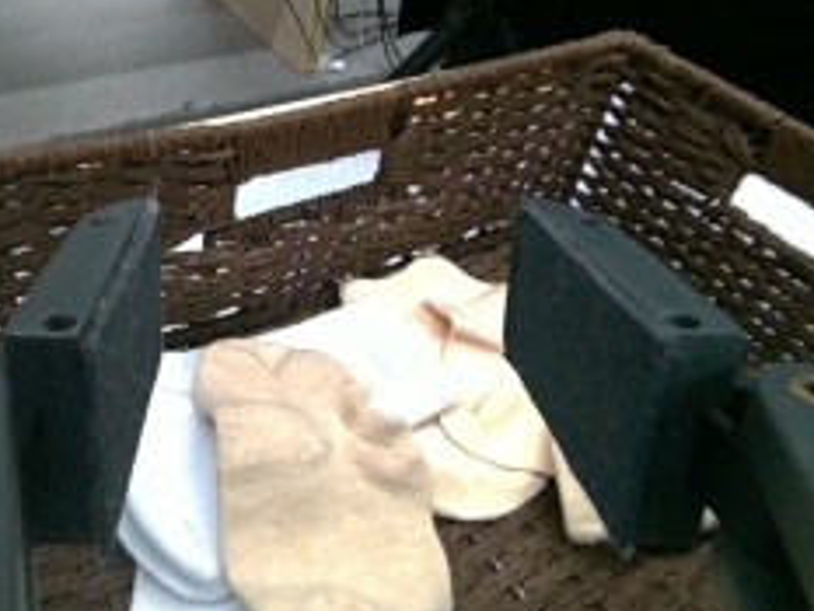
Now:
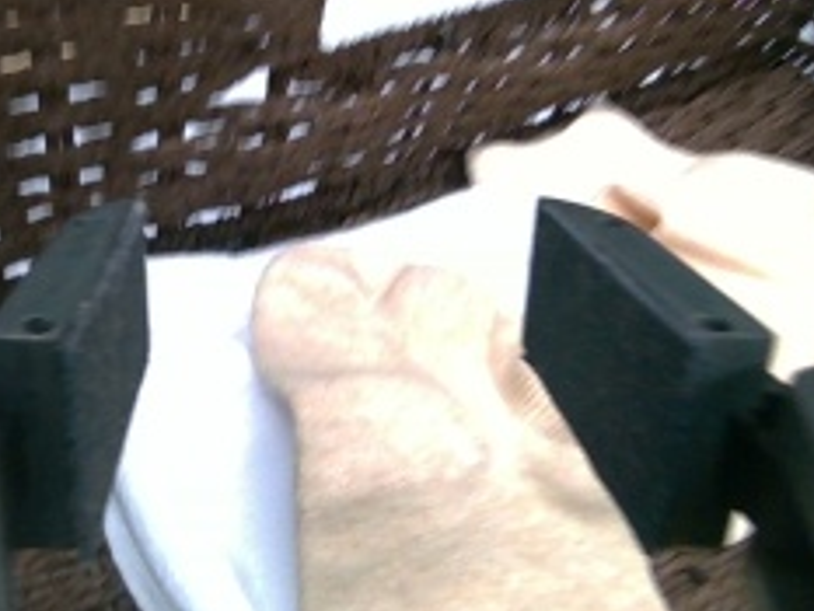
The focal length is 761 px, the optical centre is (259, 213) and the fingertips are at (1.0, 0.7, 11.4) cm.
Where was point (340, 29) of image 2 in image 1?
[247, 208]
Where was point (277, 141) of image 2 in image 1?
[210, 276]
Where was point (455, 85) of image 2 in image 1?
[324, 240]
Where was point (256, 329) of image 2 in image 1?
[195, 386]
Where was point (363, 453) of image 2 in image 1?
[254, 441]
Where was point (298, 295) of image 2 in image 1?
[222, 367]
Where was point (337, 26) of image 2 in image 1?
[244, 206]
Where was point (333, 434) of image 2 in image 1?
[237, 431]
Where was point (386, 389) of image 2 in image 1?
[270, 411]
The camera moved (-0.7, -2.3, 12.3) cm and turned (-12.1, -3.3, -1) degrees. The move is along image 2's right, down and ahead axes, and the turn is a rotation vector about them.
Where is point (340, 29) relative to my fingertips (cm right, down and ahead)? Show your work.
In image 1: (247, 208)
Lens distortion: small
Corrected for the turn = (247, 208) rotated by (12.1, 3.3, 1) degrees = (293, 45)
Parallax in x = 293 − 340 = -47 px
Pixels from centre = 293 − 259 = 34 px
Depth = (focal length × move right − pixels from centre × move ahead) / parallax = (761 × (-0.7) − 34 × 12.3) / (-47) = (-532.7 − 418.2) / (-47) = -950.9 / (-47) = 20.2 cm
Right of the camera = (x − centre x) × depth / focal length = (340 − 259) × 20.2 / 761 = 2.2 cm
Down from the camera = (y − centre y) × depth / focal length = (29 − 213) × 20.2 / 761 = -4.9 cm
Offset = (right, down, depth) − fingertips = (2.2, -4.9, 20.2) − (1.0, 0.7, 11.4) = (1.2, -5.6, 8.8) cm
Between the fingers? no
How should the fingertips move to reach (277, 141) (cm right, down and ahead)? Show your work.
In image 1: (210, 276)
Lens distortion: small
Corrected for the turn = (210, 276) rotated by (12.1, 3.3, 1) degrees = (254, 114)
Parallax in y = 114 − 141 = -27 px
Pixels from centre = 114 − 213 = -99 px
Depth = (focal length × move down − pixels from centre × move ahead) / parallax = (761 × (-2.3) − (-99) × 12.3) / (-27) = (-1750.3 − (-1217.7)) / (-27) = -532.6 / (-27) = 19.7 cm
Right of the camera = (x − centre x) × depth / focal length = (277 − 259) × 19.7 / 761 = 0.5 cm
Down from the camera = (y − centre y) × depth / focal length = (141 − 213) × 19.7 / 761 = -1.9 cm
Offset = (right, down, depth) − fingertips = (0.5, -1.9, 19.7) − (1.0, 0.7, 11.4) = (-0.5, -2.6, 8.3) cm
Between the fingers? no
